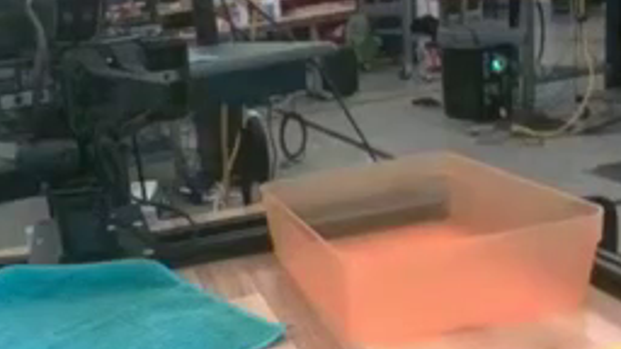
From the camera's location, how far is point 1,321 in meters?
0.625

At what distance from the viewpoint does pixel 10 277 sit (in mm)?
660

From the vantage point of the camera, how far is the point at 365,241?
0.755m

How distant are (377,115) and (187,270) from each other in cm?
385.0

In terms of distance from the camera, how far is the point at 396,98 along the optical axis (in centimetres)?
483.7

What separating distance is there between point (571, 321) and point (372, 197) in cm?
24.9

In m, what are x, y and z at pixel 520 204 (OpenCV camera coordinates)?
(0.159, 0.026, 0.670)

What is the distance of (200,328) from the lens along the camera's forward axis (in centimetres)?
58.8

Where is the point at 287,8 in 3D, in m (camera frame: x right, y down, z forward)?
(-0.144, -0.854, 4.312)

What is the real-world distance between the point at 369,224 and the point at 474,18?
385.7 cm

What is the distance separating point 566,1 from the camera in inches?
178.37

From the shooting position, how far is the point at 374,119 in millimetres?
4437

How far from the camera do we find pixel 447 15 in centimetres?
452.5

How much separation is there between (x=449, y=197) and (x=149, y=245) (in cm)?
28.4

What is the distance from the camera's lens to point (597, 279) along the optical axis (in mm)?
624

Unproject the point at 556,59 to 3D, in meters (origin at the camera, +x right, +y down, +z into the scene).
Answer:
(1.236, -0.577, 4.590)
